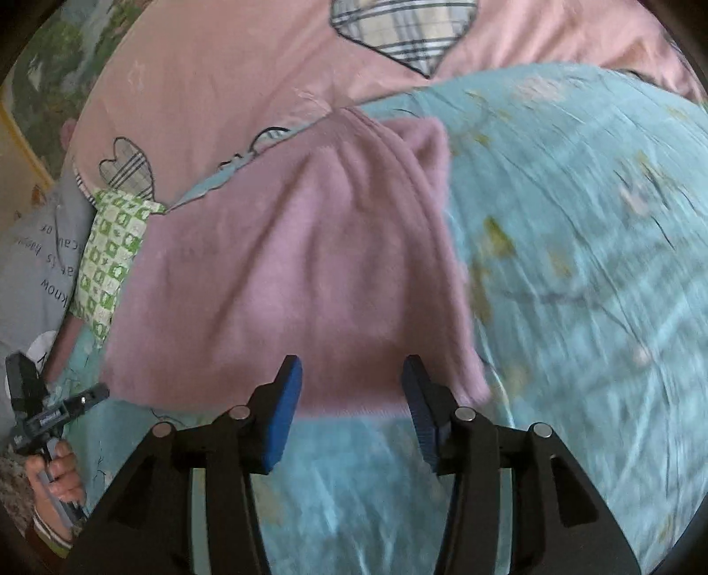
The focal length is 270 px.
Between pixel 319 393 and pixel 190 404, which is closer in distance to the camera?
pixel 319 393

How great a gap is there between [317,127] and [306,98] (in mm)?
103

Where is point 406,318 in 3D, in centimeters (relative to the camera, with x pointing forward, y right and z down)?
(14.7, 3.0, 1.4)

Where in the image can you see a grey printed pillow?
(31, 274)

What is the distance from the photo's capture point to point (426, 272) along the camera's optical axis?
15.0cm

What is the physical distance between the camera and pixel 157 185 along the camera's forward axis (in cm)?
46.3

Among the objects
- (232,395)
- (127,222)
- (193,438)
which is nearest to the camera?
(193,438)

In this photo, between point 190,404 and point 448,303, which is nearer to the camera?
point 448,303

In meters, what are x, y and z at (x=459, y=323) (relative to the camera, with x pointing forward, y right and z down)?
(0.130, 0.055, 0.015)

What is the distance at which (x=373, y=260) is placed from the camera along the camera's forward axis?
17.1 centimetres

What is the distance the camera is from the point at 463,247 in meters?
0.176

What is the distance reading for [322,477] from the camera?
0.135 m

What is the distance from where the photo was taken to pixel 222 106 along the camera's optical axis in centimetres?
33.1

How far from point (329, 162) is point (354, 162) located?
28 millimetres

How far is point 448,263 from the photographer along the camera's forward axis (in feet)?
0.474

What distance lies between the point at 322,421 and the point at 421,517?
0.086 m

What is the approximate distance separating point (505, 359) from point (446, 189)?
139mm

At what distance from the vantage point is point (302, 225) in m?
0.210
